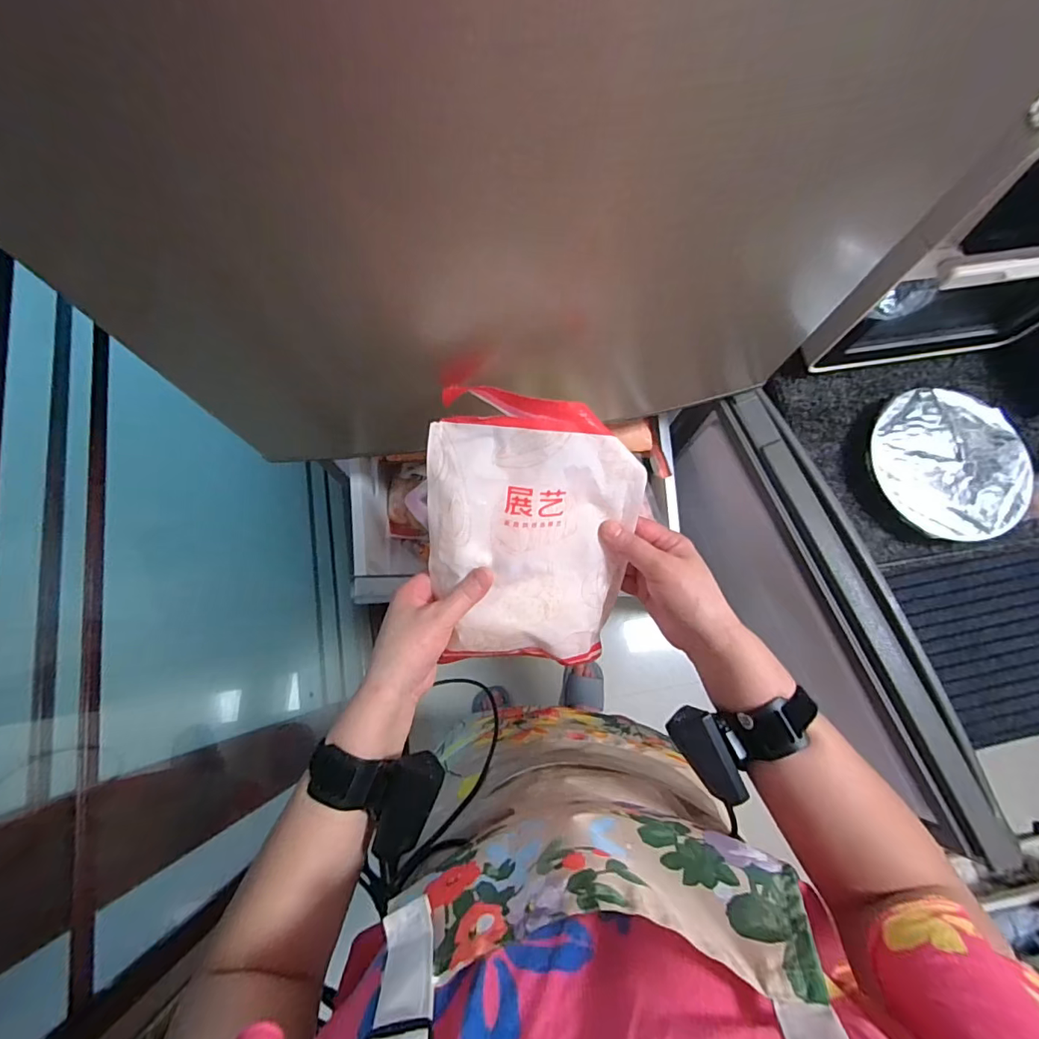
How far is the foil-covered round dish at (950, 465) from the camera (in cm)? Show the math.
Edges: (868, 465), (1032, 465)
Physical size ≈ 21.3 cm
Size in the image = 1032 - 868 = 164 px
Focal length ≈ 500 px
Distance = focal length * physical size / size in the image = 500 * 21.3 / 164 = 64.9 cm
